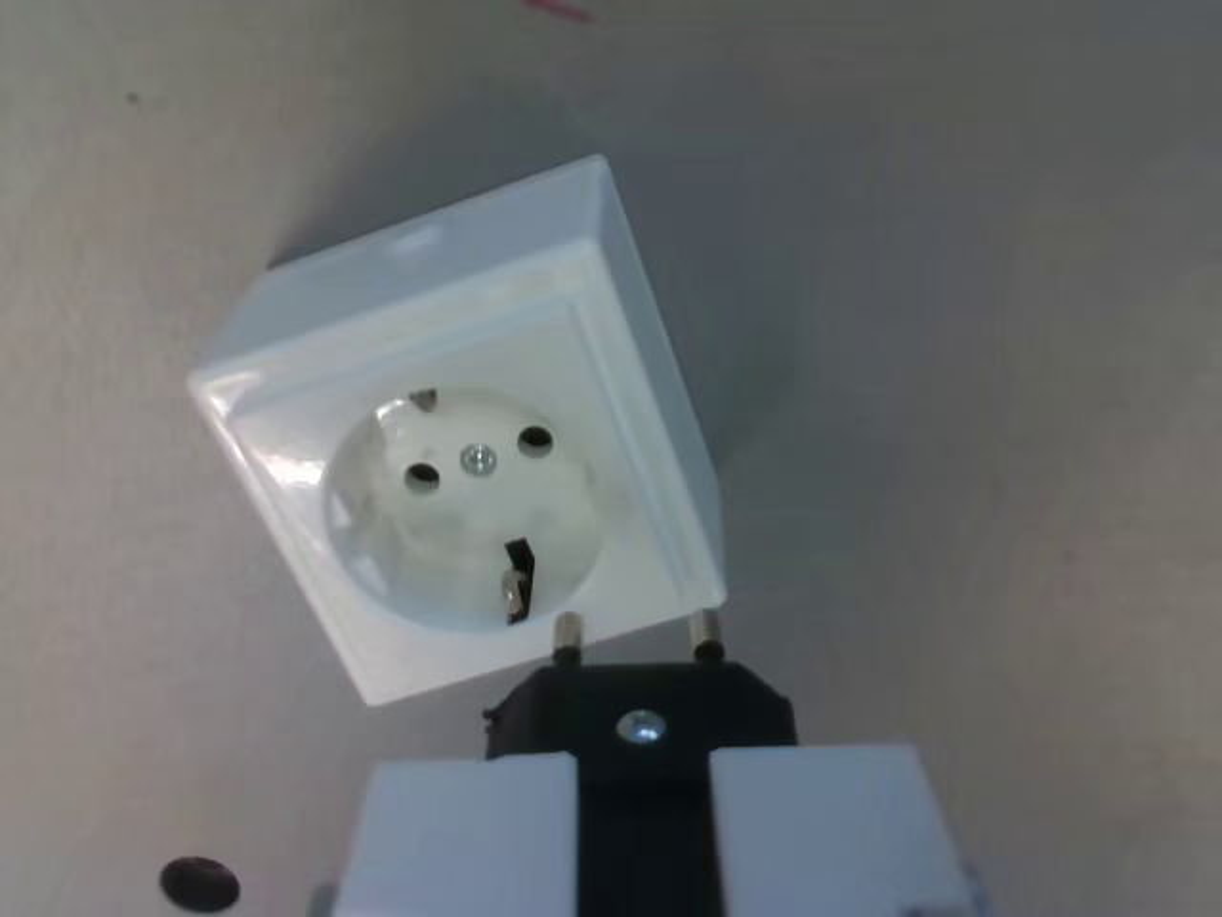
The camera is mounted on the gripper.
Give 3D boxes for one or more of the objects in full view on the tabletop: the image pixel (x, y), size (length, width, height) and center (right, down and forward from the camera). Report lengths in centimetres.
1. white power socket: [461, 428]; [5.9, 5.8, 5.4]; [-1.9, -0.7, 18.0] cm

